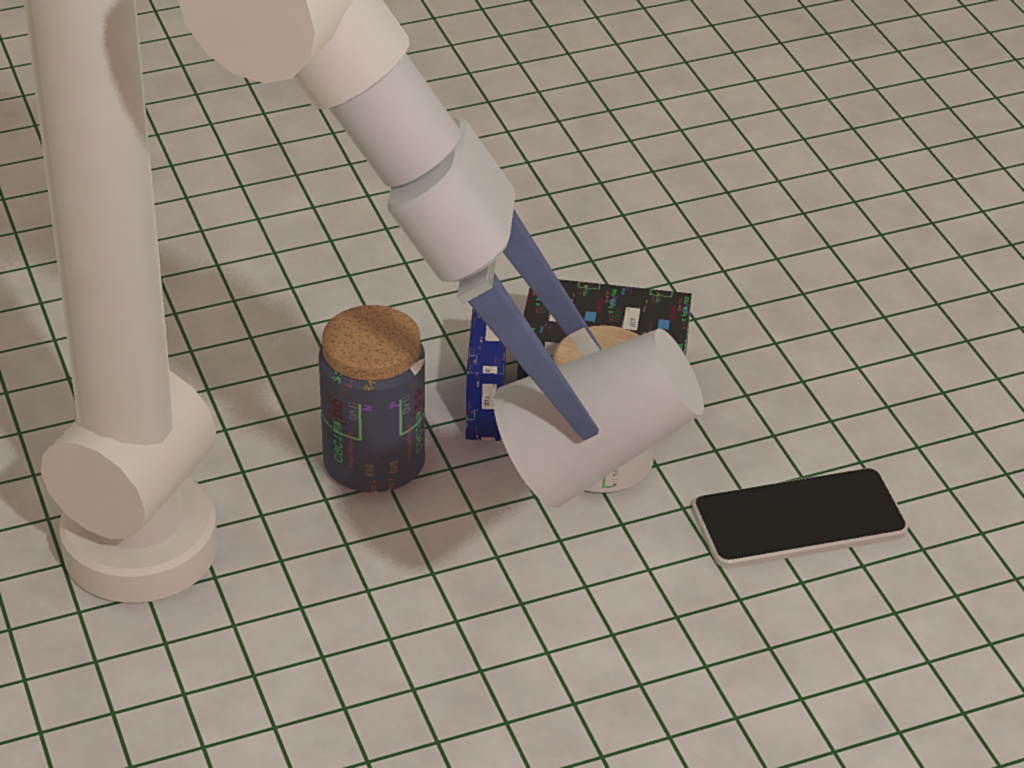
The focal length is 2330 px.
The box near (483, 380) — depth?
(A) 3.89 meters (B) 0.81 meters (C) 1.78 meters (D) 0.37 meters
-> C
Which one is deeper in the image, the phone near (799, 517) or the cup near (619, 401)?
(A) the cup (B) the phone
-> B
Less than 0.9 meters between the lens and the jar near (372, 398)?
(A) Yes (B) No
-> B
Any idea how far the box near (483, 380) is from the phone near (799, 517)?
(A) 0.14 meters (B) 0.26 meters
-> B
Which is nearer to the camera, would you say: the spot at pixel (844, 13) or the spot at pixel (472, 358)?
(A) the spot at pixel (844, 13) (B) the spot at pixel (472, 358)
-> B
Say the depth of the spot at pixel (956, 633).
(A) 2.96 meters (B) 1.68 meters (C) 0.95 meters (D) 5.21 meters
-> B
